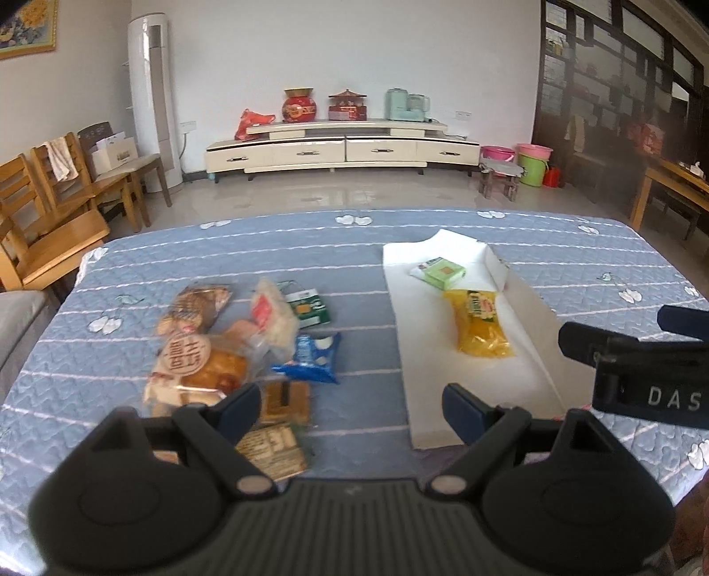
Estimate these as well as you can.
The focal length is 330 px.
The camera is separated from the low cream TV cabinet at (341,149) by 223.1 centimeters.
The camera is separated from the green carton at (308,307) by 35.4 centimeters.
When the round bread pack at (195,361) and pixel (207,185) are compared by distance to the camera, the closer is the round bread pack at (195,361).
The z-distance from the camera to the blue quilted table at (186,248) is 50.6 centimeters.
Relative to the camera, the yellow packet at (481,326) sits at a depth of 30.5 centimeters.
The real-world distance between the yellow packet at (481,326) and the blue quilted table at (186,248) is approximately 46.9 centimeters.
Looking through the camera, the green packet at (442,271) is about 41.1 centimeters away.
